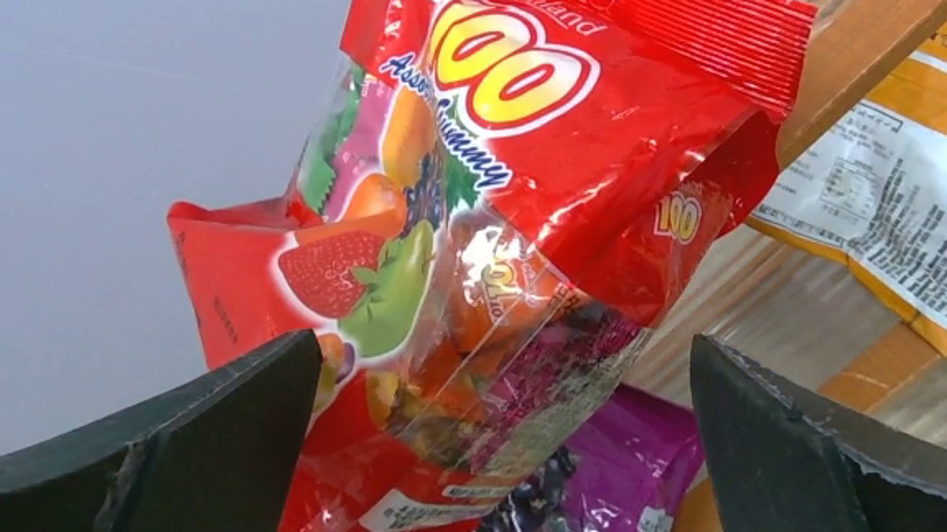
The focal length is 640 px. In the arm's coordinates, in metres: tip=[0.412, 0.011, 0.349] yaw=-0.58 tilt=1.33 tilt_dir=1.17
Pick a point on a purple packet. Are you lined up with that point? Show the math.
Purple packet: at (639, 470)
Going straight down, the gripper lands at: (502, 346)
Error right in the image: about -0.027 m, ignoring height (the point only appears right of the landing spot because of the viewpoint)
Error up in the image: about -0.017 m
Image right, in the arm's axes = (cos(yaw), sin(yaw)) = (cos(-0.58), sin(-0.58)) = (0.836, -0.548)
Image up, in the arm's axes = (-sin(yaw), cos(yaw)) = (0.548, 0.836)
Move = error right * image right + error up * image up = -0.027 * (0.836, -0.548) + (-0.017) * (0.548, 0.836) = (-0.032, 0.001) m
New position = tip + move = (0.412, 0.011) + (-0.032, 0.001) = (0.380, 0.012) m
Length of the move = sqrt((-0.032)^2 + 0.001^2) = 0.032 m
Lined up (within 0.02 m)? 0.032 >= 0.02, so no
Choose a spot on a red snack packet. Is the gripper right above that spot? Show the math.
Red snack packet: at (494, 172)
Going straight down, the gripper lands at: (502, 346)
Error right in the image: about 0.017 m
Error up in the image: about 0.028 m
Image right, in the arm's axes = (cos(yaw), sin(yaw)) = (cos(-0.58), sin(-0.58)) = (0.836, -0.548)
Image up, in the arm's axes = (-sin(yaw), cos(yaw)) = (0.548, 0.836)
Move = error right * image right + error up * image up = 0.017 * (0.836, -0.548) + 0.028 * (0.548, 0.836) = (0.030, 0.014) m
New position = tip + move = (0.412, 0.011) + (0.030, 0.014) = (0.442, 0.025) m
Length of the move = sqrt(0.030^2 + 0.014^2) = 0.033 m
Lined up (within 0.02 m)? 0.033 >= 0.02, so no
